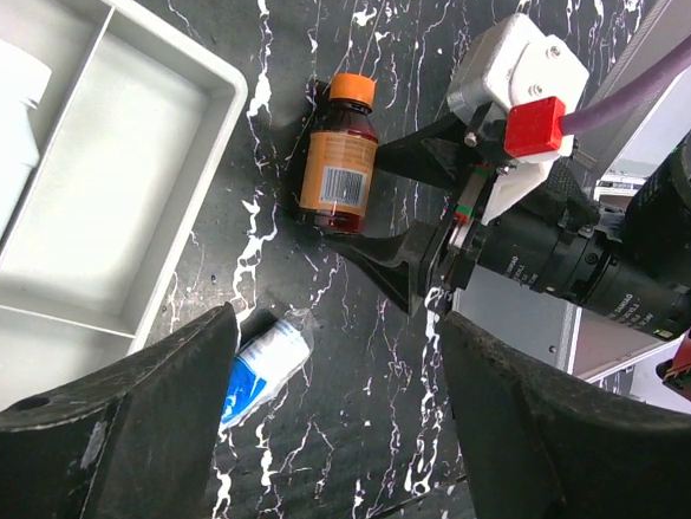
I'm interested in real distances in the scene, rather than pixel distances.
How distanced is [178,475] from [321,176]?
21.4 centimetres

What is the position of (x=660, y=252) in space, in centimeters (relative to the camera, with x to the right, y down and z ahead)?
(13.6, -0.3, 19.9)

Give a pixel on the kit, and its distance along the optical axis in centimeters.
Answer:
[592,330], 42.6 centimeters

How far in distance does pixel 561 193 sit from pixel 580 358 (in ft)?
0.786

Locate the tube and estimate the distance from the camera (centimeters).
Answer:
(261, 359), 28.8 centimeters

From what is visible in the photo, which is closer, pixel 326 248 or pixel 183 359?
pixel 183 359

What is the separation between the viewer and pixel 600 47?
0.523 m

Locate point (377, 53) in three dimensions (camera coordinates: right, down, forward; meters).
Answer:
(0.023, -0.150, 0.335)

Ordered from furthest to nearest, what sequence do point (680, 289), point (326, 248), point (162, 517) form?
point (326, 248) > point (680, 289) > point (162, 517)

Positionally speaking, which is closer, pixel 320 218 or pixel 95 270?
pixel 95 270

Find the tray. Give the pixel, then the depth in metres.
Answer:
(125, 182), 0.247 metres

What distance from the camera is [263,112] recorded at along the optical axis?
11.41 inches

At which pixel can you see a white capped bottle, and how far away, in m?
(1,135), 0.180 m

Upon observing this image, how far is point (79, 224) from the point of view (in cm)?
23.7

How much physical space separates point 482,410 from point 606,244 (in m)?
0.167

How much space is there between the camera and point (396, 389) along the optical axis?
413 mm

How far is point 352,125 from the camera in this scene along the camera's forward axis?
0.946ft

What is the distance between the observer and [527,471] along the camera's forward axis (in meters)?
0.078

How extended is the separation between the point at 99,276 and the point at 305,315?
5.55 inches

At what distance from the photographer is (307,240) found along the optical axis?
0.327 meters

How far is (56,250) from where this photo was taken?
23.2 cm
